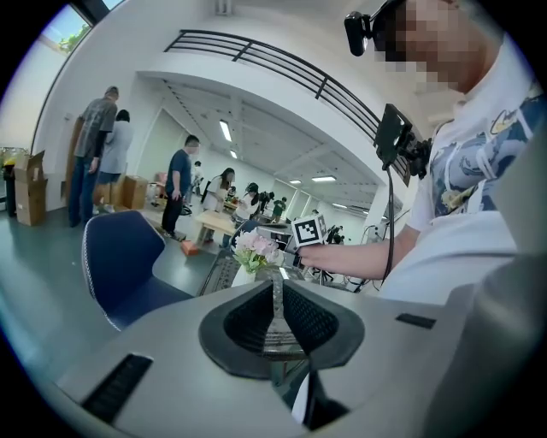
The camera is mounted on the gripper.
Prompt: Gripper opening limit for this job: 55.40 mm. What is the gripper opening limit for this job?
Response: 55.40 mm

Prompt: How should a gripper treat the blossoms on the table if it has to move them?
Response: Hold them by their container or stems with a light grip so the petals aren't crushed.

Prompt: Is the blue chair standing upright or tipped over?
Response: The blue chair is standing upright.

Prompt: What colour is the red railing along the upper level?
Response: Black

Prompt: Is pixel (301,130) more remote from the camera than pixel (353,265)?
Response: yes

Prompt: How far away does the flowers at (255,251) sit from the point where this was shot? Round it. Spell it out.
Response: thirty-eight centimetres

Prompt: Depth of the vase at (244,276) from the viewer? Round it. Spell it out.
Response: forty-one centimetres

